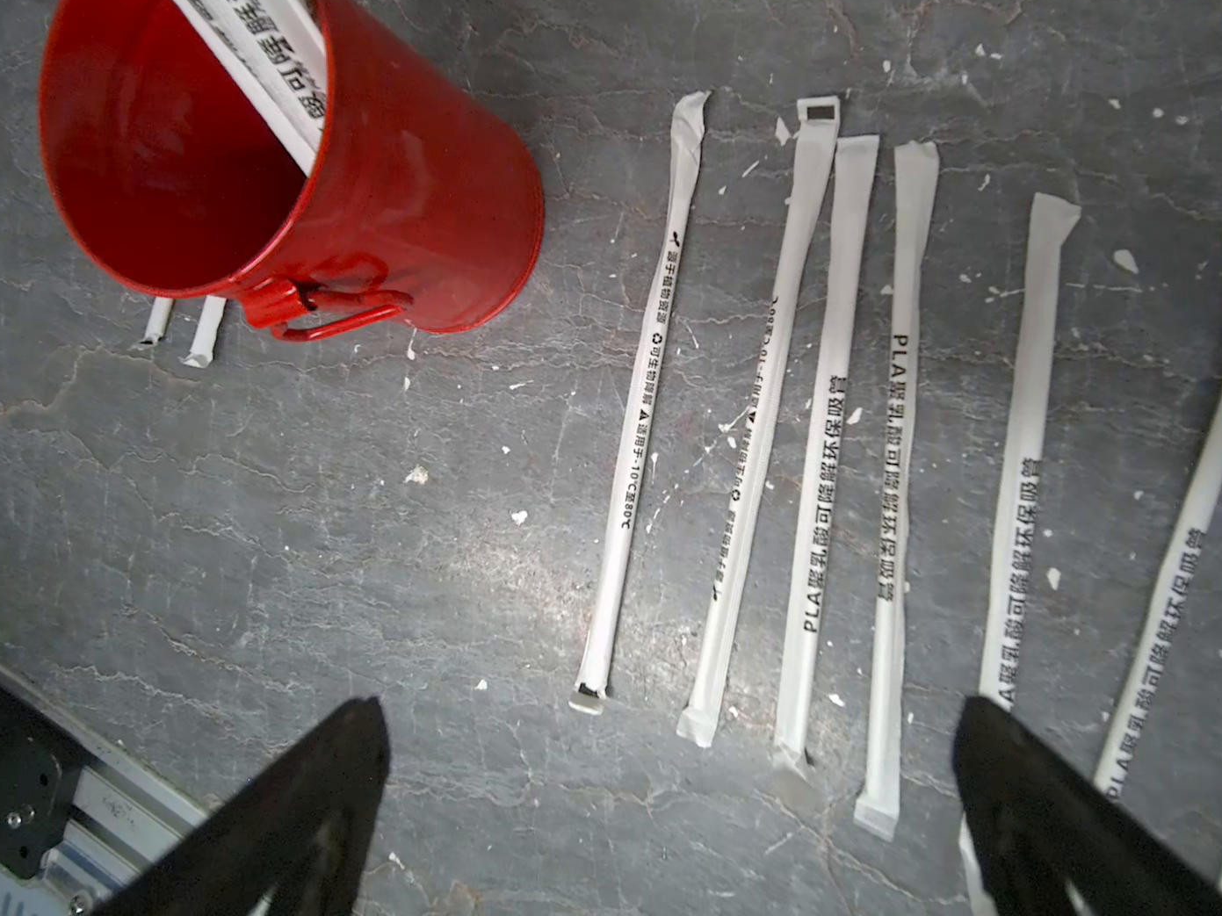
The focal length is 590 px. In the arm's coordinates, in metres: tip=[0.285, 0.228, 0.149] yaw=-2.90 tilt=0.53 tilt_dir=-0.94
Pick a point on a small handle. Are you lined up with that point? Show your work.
Small handle: at (385, 303)
Where the gripper would land: (758, 538)
Offset right in the image ≈ -0.103 m
Offset up in the image ≈ 0.076 m
Image right, in the arm's axes = (cos(yaw), sin(yaw)) = (cos(-2.90), sin(-2.90)) = (-0.971, -0.239)
Image up, in the arm's axes = (-sin(yaw), cos(yaw)) = (0.239, -0.971)
Move = offset right × image right + offset up × image up = -0.103 × (-0.971, -0.239) + 0.076 × (0.239, -0.971) = (0.118, -0.049) m
New position = tip + move = (0.285, 0.228) + (0.118, -0.049) = (0.403, 0.179) m
Length of the move = √(0.118² + (-0.049)²) = 0.128 m
Lined up (within 0.02 m)? 0.128 ≥ 0.02, so no
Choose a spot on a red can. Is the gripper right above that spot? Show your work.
Red can: at (408, 226)
Where the gripper would land: (758, 538)
Offset right in the image ≈ -0.097 m
Offset up in the image ≈ 0.097 m
Image right, in the arm's axes = (cos(yaw), sin(yaw)) = (cos(-2.90), sin(-2.90)) = (-0.971, -0.239)
Image up, in the arm's axes = (-sin(yaw), cos(yaw)) = (0.239, -0.971)
Move = offset right × image right + offset up × image up = -0.097 × (-0.971, -0.239) + 0.097 × (0.239, -0.971) = (0.117, -0.071) m
New position = tip + move = (0.285, 0.228) + (0.117, -0.071) = (0.402, 0.157) m
Length of the move = √(0.117² + (-0.071)²) = 0.137 m
Lined up (within 0.02 m)? 0.137 ≥ 0.02, so no
